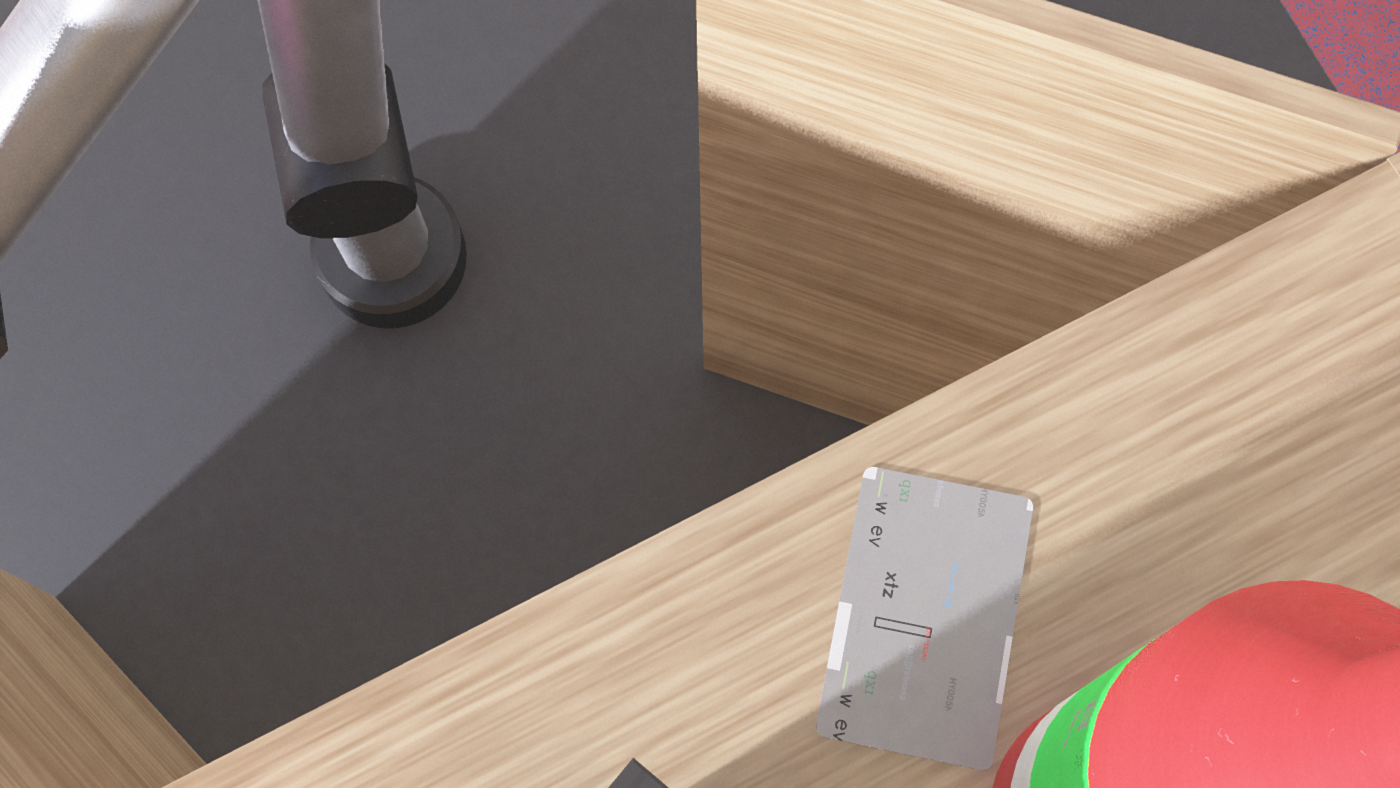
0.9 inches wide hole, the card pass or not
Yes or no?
No
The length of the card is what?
Somewhere around 3.4 inches.
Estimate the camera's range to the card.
The depth is 21.9 inches.
